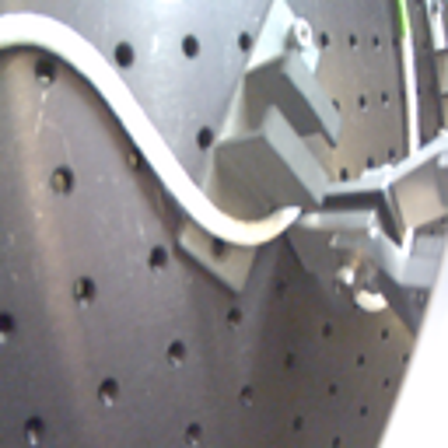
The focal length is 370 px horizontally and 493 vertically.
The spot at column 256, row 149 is two centimetres above the table.
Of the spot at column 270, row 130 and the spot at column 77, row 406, the spot at column 270, row 130 is higher.
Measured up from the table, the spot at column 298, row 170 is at three centimetres.
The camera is ten centimetres above the table.
